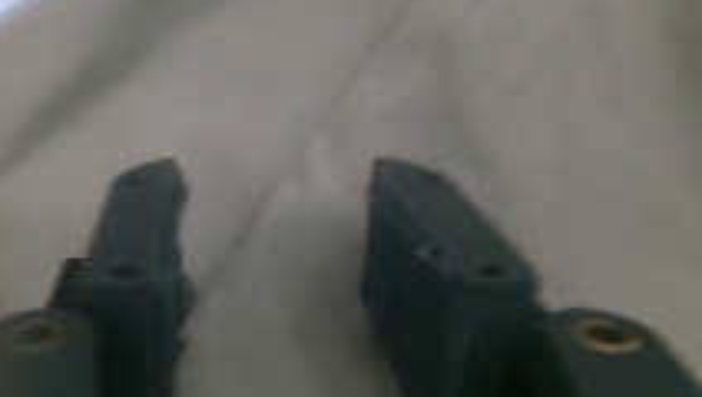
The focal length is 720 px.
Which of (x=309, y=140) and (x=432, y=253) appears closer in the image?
(x=432, y=253)

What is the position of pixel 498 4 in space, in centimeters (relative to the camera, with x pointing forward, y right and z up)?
(13.0, 2.5, 3.4)

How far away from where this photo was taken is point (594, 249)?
0.370 ft

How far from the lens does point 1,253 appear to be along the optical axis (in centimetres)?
11.0

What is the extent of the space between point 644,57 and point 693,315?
0.042 metres

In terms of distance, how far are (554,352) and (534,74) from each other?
0.069m

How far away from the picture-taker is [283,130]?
0.400 feet

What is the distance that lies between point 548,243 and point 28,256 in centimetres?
8.0

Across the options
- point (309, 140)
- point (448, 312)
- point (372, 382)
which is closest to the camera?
point (448, 312)

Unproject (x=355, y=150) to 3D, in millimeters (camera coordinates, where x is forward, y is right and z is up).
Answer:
(122, 0, 8)

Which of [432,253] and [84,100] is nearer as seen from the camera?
[432,253]

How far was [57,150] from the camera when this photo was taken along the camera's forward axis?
116 mm

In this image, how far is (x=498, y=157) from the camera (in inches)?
4.75

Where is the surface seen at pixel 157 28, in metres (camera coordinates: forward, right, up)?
(0.125, -0.035, 0.031)

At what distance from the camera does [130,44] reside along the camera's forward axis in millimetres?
123

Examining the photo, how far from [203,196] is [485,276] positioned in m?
0.052

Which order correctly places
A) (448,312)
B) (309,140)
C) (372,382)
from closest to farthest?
1. (448,312)
2. (372,382)
3. (309,140)

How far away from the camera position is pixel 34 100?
11.5cm

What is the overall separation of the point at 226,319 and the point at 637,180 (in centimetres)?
6.4

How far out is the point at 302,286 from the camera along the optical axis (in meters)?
0.106

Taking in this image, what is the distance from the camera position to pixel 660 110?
12.1 centimetres

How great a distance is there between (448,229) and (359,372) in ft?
0.095
